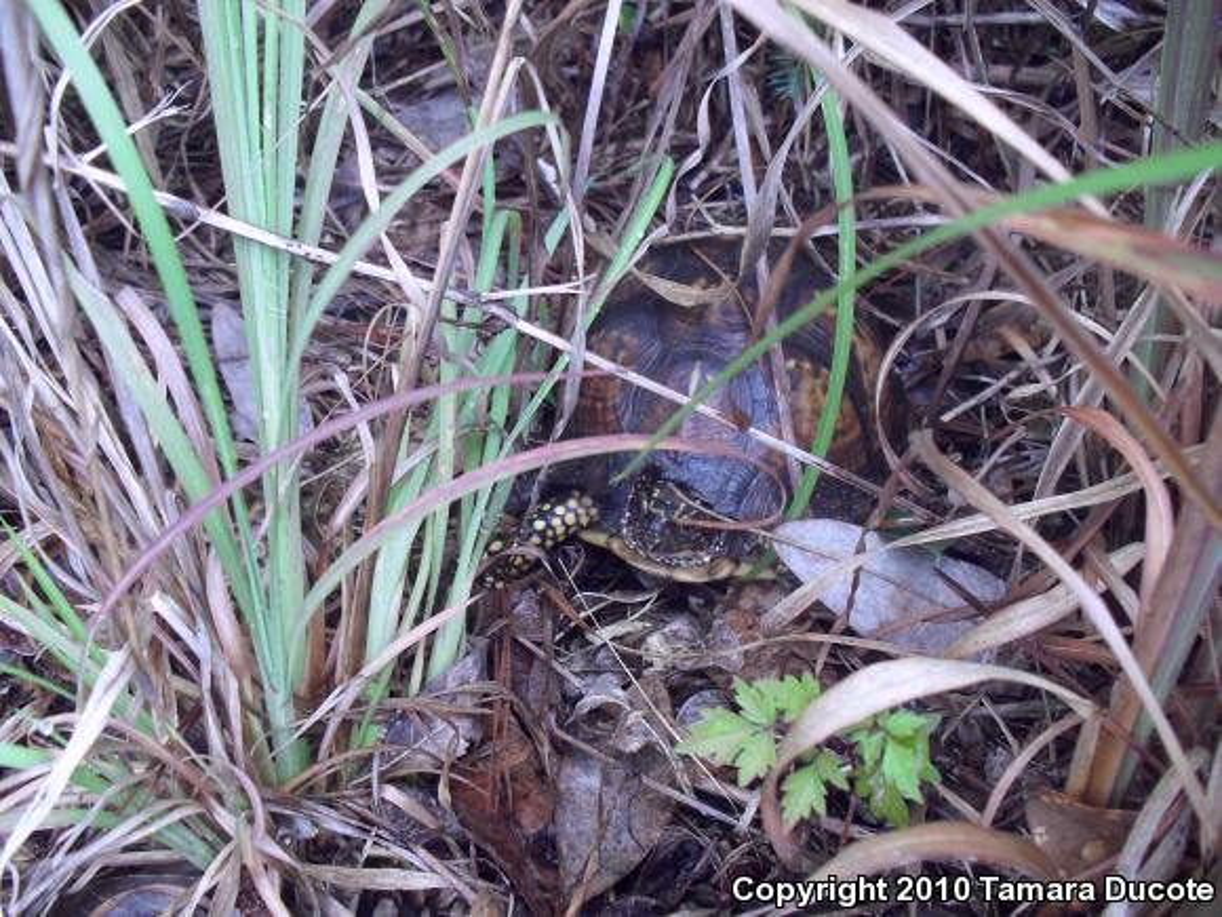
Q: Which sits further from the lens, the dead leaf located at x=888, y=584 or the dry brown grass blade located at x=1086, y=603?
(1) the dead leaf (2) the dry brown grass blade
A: 1
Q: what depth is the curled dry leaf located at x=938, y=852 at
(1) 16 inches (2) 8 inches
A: 1
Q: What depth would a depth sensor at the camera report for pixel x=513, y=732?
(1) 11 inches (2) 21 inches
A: 2
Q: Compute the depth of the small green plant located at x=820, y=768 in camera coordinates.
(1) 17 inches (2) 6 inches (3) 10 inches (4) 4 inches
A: 1
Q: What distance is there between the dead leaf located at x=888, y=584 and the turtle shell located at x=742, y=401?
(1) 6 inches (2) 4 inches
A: 2
